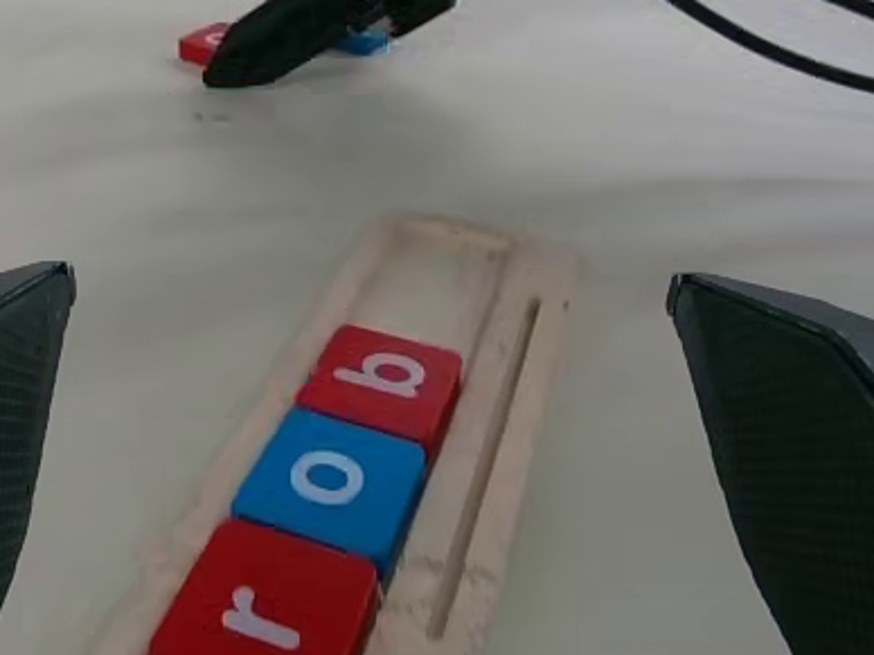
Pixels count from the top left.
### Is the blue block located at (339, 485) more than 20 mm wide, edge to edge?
Yep.

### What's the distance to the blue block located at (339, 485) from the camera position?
Around 177 mm.

